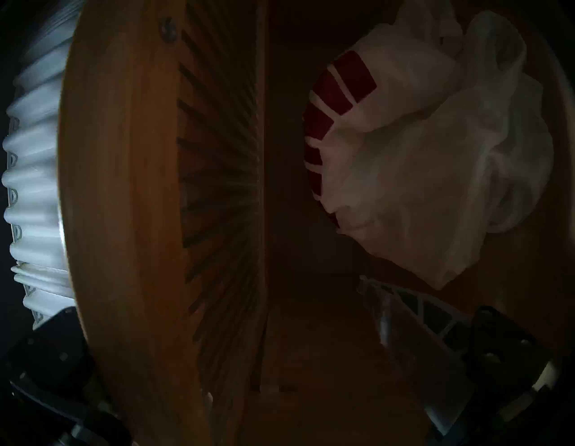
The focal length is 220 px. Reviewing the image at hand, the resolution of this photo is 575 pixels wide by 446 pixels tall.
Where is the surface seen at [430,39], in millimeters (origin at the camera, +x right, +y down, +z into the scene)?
(95, -119, 112)

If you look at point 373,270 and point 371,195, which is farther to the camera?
point 373,270

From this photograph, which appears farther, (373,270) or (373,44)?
(373,270)

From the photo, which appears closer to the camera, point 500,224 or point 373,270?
point 500,224

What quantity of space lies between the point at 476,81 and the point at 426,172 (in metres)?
0.054

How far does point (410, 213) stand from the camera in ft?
0.396

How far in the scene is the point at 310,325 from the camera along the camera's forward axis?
232 mm

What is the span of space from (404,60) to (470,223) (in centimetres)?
10.2

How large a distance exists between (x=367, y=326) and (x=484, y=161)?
202 mm

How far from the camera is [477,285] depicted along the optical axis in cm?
11.5

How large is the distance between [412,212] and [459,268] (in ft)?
0.131

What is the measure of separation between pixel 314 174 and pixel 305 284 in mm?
215

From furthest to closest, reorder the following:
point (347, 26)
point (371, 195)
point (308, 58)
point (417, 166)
point (308, 58) > point (347, 26) > point (371, 195) > point (417, 166)

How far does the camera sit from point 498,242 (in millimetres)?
100

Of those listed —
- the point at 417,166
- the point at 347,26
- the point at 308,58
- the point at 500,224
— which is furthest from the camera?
the point at 308,58

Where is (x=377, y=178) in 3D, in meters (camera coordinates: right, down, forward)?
(0.062, -0.029, 0.143)

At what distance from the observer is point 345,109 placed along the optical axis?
13.2cm

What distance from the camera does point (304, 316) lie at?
249 mm

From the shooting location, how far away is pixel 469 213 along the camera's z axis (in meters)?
0.094

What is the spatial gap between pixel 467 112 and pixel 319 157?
0.278 feet

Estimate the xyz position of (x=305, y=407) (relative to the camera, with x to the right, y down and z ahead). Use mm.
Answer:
(15, 128, 134)

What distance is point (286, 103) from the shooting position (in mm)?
312

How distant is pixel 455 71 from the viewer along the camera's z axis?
102 mm
